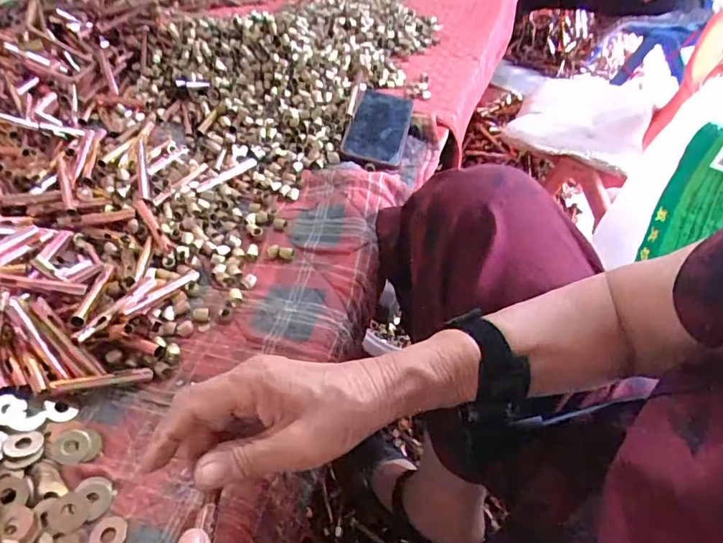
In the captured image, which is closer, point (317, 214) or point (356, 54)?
point (317, 214)

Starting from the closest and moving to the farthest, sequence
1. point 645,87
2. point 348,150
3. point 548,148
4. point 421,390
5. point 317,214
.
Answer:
point 421,390
point 317,214
point 348,150
point 548,148
point 645,87

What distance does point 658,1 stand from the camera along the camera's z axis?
1.355 metres

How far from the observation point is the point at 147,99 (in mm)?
686

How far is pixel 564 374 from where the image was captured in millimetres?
342

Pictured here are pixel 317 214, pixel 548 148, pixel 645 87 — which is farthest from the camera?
pixel 645 87

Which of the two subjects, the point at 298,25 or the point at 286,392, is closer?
the point at 286,392

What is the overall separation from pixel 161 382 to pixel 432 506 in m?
0.362

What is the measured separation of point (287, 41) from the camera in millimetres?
700

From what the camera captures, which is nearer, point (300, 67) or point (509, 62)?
point (300, 67)

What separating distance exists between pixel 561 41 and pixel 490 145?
0.827m

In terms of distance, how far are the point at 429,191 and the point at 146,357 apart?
28.1 cm

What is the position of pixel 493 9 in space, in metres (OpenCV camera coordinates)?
(0.258, -0.510, 0.981)

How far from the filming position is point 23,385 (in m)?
0.380

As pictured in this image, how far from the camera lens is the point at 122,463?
36.0cm

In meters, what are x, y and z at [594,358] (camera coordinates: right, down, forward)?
(0.157, 0.059, 0.338)

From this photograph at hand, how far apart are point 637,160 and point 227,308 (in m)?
0.846

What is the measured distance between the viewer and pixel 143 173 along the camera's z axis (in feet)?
1.805

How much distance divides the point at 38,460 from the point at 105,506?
0.060 m

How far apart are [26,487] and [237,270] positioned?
236 millimetres

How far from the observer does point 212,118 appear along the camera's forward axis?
0.643 m

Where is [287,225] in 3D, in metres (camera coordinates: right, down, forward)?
(-0.079, -0.049, 0.534)

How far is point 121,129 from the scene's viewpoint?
2.141ft
